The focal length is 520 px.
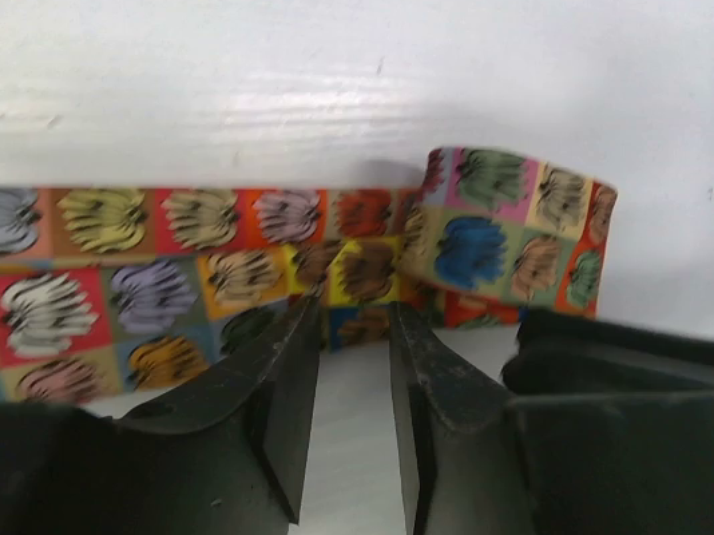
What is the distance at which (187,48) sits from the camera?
13.1 centimetres

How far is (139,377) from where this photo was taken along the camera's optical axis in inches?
5.09

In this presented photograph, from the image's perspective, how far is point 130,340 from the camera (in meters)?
0.126

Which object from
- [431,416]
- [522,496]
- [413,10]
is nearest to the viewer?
[522,496]

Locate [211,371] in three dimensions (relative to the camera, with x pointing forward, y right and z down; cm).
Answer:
(9.6, -2.6, 1.9)

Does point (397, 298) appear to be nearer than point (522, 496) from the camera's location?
No

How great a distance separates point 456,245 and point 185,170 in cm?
7.2

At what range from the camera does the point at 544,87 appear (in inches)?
7.00

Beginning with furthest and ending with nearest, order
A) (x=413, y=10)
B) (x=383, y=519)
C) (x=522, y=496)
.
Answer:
(x=383, y=519) > (x=413, y=10) > (x=522, y=496)

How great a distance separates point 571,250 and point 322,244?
68 mm

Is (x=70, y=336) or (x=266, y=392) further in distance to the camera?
(x=70, y=336)

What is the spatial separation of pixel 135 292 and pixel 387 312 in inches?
2.50

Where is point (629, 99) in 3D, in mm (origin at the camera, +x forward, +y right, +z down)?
(194, 104, -64)

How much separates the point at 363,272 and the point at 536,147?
8.1cm

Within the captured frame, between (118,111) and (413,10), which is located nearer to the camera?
(118,111)

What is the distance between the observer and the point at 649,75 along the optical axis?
0.644 feet

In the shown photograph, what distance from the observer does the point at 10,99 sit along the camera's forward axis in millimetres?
119

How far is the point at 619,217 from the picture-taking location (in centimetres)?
20.2

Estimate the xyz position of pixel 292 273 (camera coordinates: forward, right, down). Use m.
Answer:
(0.143, -0.018, 0.002)

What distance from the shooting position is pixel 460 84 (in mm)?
164

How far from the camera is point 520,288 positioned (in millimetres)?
132

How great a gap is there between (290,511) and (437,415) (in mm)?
53

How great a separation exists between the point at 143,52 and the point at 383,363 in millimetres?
112
